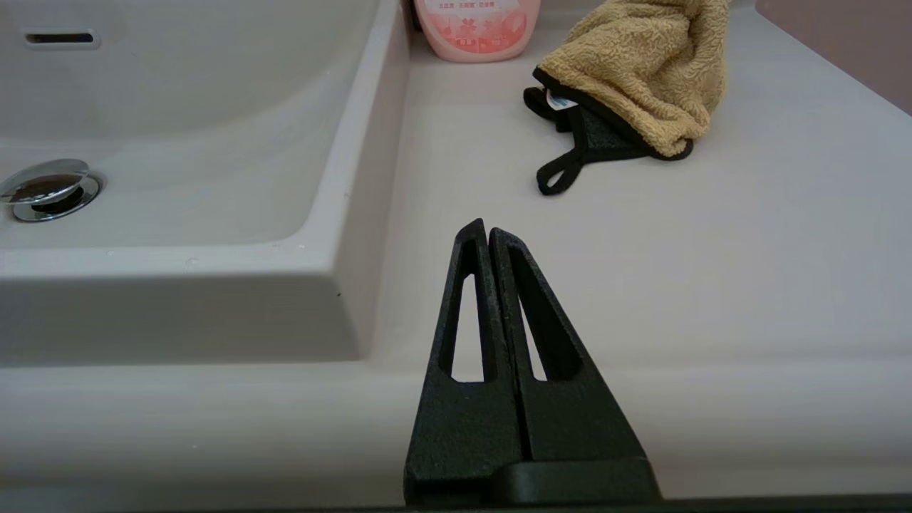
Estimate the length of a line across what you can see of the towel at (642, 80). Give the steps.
Physical size ~ 12.2 cm
Endpoints: (538, 80), (724, 80)
Apparent size = 724 - 538 = 186 px
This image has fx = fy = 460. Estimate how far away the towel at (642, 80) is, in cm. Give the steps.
Distance = focal length * physical size / apparent size = 460 * 12.2 / 186 = 30.2 cm
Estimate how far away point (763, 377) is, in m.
0.19
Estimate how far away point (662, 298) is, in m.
0.23
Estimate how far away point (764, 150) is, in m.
0.32
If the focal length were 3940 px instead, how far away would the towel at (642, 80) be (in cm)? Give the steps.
Distance = focal length * physical size / apparent size = 3940 * 12.2 / 186 = 258.4 cm
